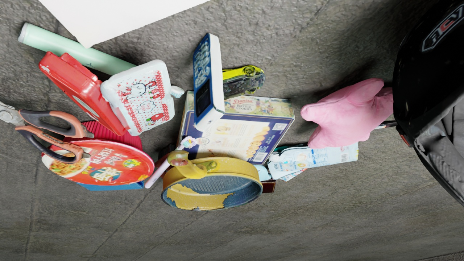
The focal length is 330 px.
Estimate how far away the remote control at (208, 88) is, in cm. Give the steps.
Opposite edges: (207, 33), (210, 126)
True span across the line of sight ≈ 11.7 cm
Span in the image = sqrt((210 - 207)^2 + (126 - 33)^2) = 93 px
Distance = focal length * true span / span in the image = 330 * 11.7 / 93 = 41.5 cm
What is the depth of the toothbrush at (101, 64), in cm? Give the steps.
Opposite edges: (20, 31), (183, 94)
True span across the line of sight ≈ 23.9 cm
Span in the image = sqrt((183 - 20)^2 + (94 - 31)^2) = 175 px
Distance = focal length * true span / span in the image = 330 * 23.9 / 175 = 45.1 cm
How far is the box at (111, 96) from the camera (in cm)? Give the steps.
Opposite edges: (51, 80), (180, 89)
True span across the line of sight ≈ 18.1 cm
Span in the image = sqrt((180 - 51)^2 + (89 - 80)^2) = 129 px
Distance = focal length * true span / span in the image = 330 * 18.1 / 129 = 46.3 cm
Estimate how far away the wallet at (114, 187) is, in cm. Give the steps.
Opposite edges: (77, 184), (143, 182)
True span across the line of sight ≈ 15.5 cm
Span in the image = sqrt((143 - 77)^2 + (184 - 182)^2) = 66 px
Distance = focal length * true span / span in the image = 330 * 15.5 / 66 = 77.5 cm
